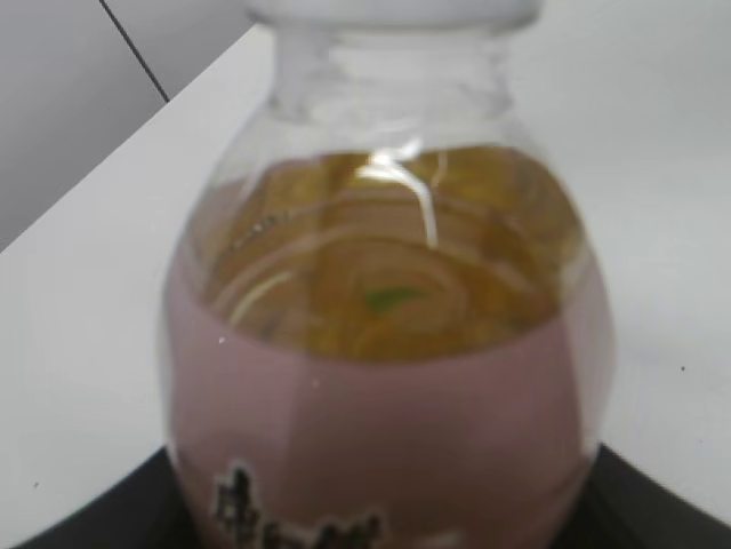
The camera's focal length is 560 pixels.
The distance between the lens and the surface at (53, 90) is 472 millimetres.
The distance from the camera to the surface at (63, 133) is 489 millimetres.
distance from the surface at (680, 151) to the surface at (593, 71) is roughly 86 millimetres
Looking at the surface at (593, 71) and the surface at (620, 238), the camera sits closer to the surface at (620, 238).
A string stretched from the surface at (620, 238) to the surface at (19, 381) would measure 320 millimetres.
